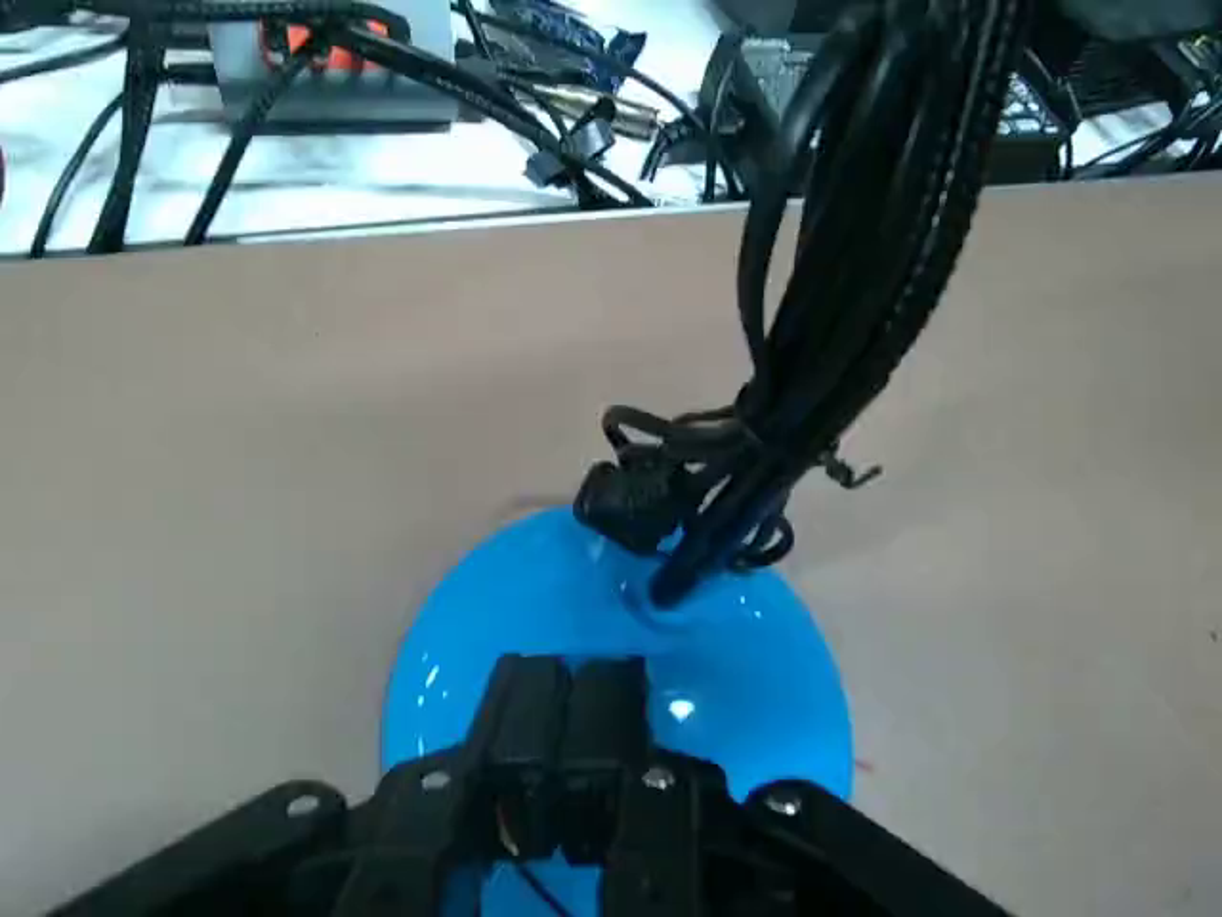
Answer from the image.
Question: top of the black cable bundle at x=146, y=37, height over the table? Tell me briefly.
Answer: It reaches 5.0 cm.

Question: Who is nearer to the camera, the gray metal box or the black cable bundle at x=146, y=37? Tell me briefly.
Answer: It looks like the black cable bundle is nearer.

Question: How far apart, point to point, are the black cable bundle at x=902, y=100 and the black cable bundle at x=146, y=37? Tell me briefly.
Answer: Estimated: 25.5 cm.

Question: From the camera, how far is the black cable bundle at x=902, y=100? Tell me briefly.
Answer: 10.0 cm or so.

